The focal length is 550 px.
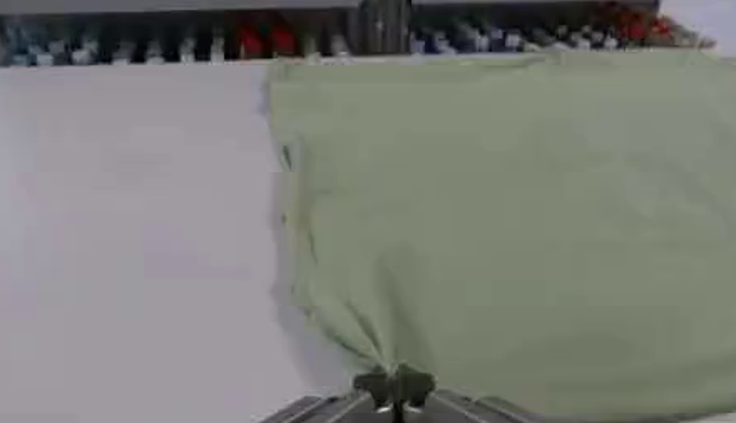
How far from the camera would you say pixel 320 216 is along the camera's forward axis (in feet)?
1.154

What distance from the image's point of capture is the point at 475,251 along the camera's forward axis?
0.327 m

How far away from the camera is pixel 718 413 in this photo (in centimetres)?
23.8

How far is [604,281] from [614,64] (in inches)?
16.83

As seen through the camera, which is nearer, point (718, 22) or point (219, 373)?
point (219, 373)

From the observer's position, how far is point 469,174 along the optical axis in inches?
16.10

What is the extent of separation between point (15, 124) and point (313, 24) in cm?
110.5

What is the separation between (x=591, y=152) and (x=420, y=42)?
105.9cm

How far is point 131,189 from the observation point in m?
0.376

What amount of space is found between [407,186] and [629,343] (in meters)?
0.179

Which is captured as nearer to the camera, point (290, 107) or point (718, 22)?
point (290, 107)

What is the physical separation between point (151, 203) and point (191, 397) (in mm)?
169

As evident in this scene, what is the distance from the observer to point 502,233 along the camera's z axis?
34.4cm

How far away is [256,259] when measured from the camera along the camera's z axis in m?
0.315

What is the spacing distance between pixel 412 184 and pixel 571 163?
13.3 centimetres

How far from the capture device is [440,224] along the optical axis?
1.151ft

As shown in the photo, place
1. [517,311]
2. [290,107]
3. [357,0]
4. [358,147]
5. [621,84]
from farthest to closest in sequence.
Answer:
[357,0] → [621,84] → [290,107] → [358,147] → [517,311]

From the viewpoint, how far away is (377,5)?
1218mm

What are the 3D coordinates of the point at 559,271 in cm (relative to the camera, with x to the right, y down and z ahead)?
(10.9, 3.4, 31.3)

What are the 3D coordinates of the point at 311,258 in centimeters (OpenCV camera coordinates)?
(-3.2, 2.7, 31.0)

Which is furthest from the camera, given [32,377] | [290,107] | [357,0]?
[357,0]

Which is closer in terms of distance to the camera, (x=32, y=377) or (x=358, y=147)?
(x=32, y=377)

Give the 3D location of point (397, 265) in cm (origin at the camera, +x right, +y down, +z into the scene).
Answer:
(1.6, 3.1, 31.2)
